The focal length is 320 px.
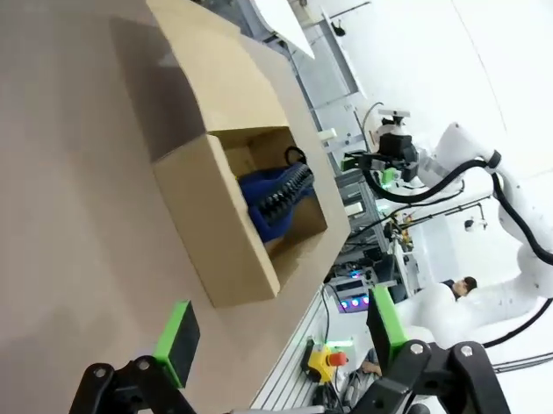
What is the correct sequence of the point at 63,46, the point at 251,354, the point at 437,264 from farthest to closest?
1. the point at 437,264
2. the point at 251,354
3. the point at 63,46

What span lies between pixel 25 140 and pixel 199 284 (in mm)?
237

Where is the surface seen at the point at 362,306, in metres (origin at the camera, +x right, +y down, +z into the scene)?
(0.752, 0.873, 2.635)

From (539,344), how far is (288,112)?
3247mm

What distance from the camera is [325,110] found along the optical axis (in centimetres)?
368.9

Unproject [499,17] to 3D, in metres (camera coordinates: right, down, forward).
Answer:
(2.804, -2.426, 2.782)

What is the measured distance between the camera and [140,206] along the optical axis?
30.3cm

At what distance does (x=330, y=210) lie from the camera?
0.866 meters

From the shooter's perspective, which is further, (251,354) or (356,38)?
(356,38)

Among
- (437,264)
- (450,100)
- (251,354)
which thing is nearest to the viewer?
(251,354)

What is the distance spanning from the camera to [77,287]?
216 mm

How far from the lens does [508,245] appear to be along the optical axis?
11.290ft

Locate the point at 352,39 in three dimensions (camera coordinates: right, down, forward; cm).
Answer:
(97.7, -216.7, 365.2)

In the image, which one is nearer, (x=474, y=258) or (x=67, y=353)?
(x=67, y=353)

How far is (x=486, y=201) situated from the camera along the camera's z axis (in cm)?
343.2

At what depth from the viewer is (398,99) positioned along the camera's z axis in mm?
3675

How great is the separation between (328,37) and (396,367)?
3.259 metres

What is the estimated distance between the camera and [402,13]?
10.801ft

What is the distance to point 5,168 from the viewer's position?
7.11 inches

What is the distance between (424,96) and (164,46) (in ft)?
12.764

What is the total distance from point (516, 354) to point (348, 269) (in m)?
1.940

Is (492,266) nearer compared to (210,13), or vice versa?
(210,13)

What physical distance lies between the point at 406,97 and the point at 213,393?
13.291 ft
